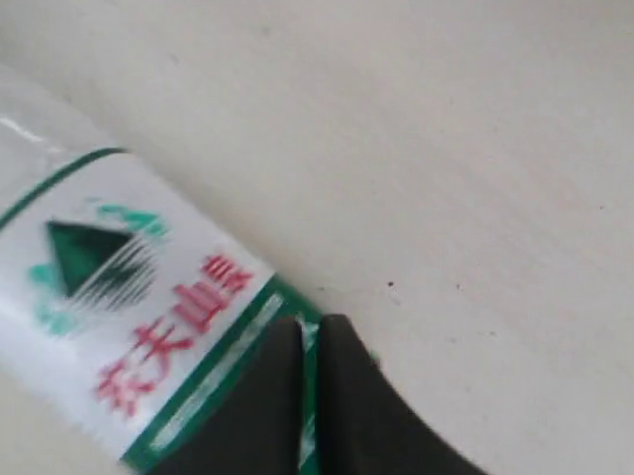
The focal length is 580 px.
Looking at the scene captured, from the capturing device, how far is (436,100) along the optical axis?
18.0 centimetres

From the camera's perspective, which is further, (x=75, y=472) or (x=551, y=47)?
(x=75, y=472)

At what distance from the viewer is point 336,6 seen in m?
0.18

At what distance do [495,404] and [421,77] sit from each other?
10.5cm

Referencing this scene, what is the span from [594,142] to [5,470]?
0.723 ft

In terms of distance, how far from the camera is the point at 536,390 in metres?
0.18

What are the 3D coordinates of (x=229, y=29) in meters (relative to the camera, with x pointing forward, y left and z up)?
(0.184, 0.028, 0.067)

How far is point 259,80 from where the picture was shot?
18.4cm

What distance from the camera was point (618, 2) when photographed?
0.565 ft

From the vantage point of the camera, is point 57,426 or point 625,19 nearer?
point 625,19

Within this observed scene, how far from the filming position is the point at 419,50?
0.18 meters

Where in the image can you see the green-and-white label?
(116, 298)

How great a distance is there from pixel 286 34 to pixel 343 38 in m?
0.02

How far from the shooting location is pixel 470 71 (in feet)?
0.58

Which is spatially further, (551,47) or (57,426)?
(57,426)

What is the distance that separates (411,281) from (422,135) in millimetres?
47

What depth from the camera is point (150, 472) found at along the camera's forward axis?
2.63 inches

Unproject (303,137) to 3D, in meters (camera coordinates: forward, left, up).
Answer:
(0.185, 0.004, 0.032)
